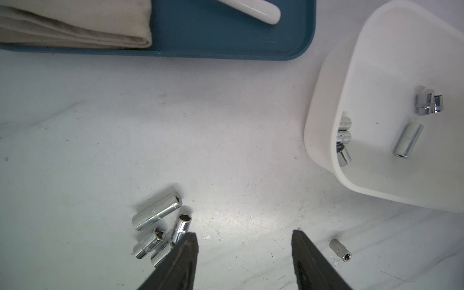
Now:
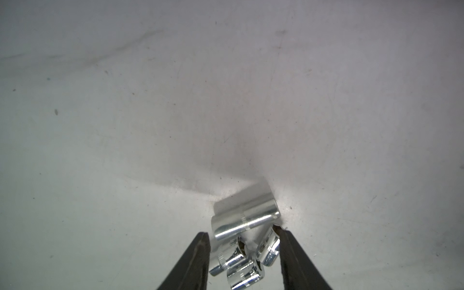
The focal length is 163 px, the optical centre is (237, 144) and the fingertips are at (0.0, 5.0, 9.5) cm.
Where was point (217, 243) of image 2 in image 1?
[142, 236]
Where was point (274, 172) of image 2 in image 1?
[176, 178]
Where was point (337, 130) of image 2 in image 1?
[211, 146]
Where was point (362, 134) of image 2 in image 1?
[228, 146]
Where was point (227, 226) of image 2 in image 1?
[143, 219]
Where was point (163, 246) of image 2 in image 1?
[100, 246]
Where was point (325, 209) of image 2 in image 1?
[217, 198]
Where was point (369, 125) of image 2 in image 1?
[231, 140]
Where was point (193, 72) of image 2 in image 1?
[109, 122]
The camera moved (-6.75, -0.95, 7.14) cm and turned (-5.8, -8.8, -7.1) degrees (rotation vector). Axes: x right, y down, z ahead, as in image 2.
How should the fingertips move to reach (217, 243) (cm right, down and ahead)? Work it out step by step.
In image 1: (142, 236)
Lens distortion: small
Corrected for the turn = (142, 236) rotated by (5.8, 8.8, 7.1) degrees = (168, 200)
Parallax in x = 168 - 217 = -49 px
Pixels from centre = 168 - 237 = -69 px
Depth = (focal length * move right - pixels from centre * move ahead) / parallax = (163 * (-6.75) - (-69) * 7.14) / (-49) = (-1100.25 - (-492.66)) / (-49) = -607.59 / (-49) = 12.4 cm
Right of the camera ~ -1.6 cm
Down from the camera ~ 7.0 cm
Offset = (right, down, depth) - fingertips = (-1.6, 7.0, 12.4) - (0.0, 5.0, 9.5) = (-1.6, 2.0, 2.9) cm
Between the fingers? no
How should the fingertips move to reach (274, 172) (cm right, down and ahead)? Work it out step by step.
In image 1: (176, 178)
Lens distortion: small
Corrected for the turn = (176, 178) rotated by (5.8, 8.8, 7.1) degrees = (201, 154)
Parallax in x = 201 - 274 = -73 px
Pixels from centre = 201 - 237 = -36 px
Depth = (focal length * move right - pixels from centre * move ahead) / parallax = (163 * (-6.75) - (-36) * 7.14) / (-73) = (-1100.25 - (-257.04)) / (-73) = -843.21 / (-73) = 11.6 cm
Right of the camera ~ 2.6 cm
Down from the camera ~ 1.8 cm
Offset = (right, down, depth) - fingertips = (2.6, 1.8, 11.6) - (0.0, 5.0, 9.5) = (2.6, -3.2, 2.1) cm
Between the fingers? no
